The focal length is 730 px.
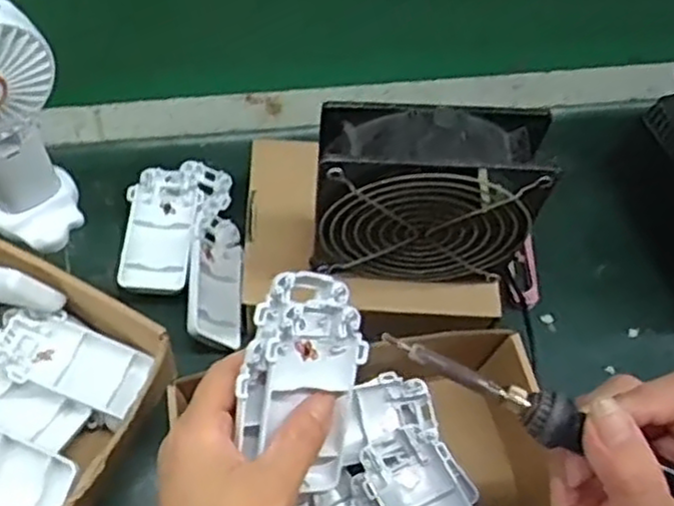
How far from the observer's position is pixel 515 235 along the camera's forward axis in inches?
16.52

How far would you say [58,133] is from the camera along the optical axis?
55.3 cm

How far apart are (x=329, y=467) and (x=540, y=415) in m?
0.111

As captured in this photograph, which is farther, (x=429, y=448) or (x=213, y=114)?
(x=213, y=114)

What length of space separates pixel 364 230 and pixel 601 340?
201 millimetres

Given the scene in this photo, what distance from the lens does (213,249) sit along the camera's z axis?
0.512 metres

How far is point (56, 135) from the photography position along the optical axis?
0.552 meters

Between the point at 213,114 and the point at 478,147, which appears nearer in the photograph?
the point at 478,147

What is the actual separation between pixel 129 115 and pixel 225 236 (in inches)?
5.49

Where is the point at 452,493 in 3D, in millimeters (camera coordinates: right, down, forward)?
(64, 136, 414)

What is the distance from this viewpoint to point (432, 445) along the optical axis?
1.401ft

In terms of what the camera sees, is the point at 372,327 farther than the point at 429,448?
Yes

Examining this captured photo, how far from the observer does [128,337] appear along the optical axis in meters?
0.439

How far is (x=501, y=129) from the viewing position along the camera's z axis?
0.392 meters

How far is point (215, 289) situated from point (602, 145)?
0.315 m

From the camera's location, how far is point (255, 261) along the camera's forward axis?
1.524ft

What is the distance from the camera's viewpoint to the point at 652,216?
21.23 inches

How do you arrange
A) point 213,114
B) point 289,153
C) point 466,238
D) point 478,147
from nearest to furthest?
point 478,147, point 466,238, point 289,153, point 213,114

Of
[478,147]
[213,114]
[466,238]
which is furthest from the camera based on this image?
[213,114]

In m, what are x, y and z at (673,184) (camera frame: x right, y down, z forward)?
(0.225, -0.045, 0.514)

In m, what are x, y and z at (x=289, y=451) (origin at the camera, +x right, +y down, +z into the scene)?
(-0.023, 0.093, 0.338)

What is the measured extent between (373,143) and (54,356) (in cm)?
23.4

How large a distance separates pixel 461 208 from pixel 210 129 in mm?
255
